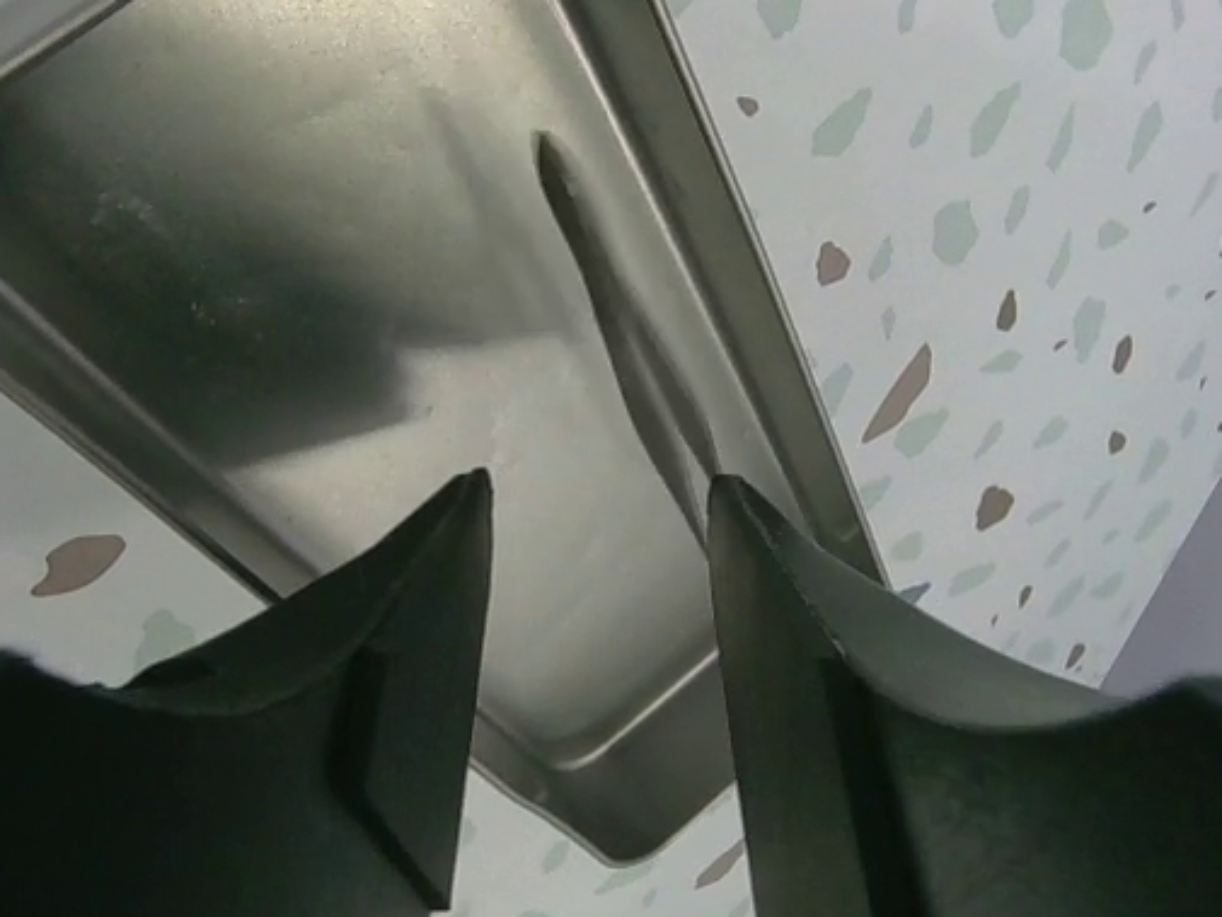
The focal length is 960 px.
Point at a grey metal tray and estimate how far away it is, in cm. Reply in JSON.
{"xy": [231, 216], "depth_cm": 13.0}
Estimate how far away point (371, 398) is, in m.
0.155
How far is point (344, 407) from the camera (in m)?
0.153
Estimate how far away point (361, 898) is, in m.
0.072
